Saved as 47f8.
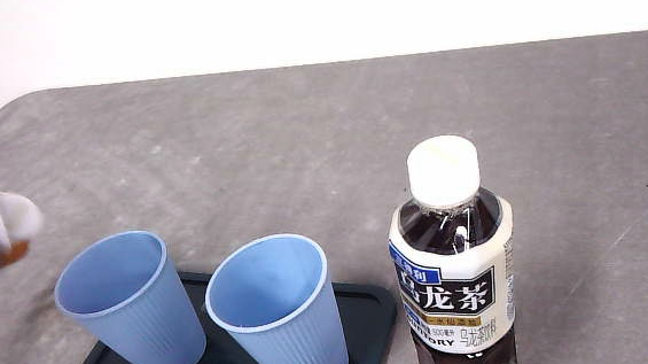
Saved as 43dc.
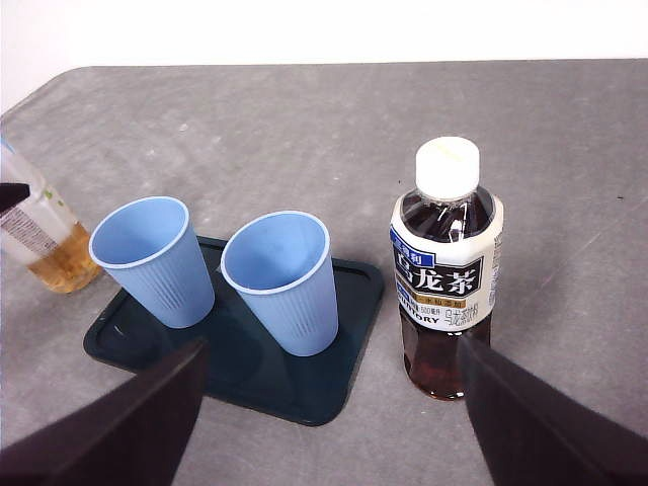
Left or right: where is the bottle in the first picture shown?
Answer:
Right.
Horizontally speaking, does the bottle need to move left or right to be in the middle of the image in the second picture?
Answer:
Left.
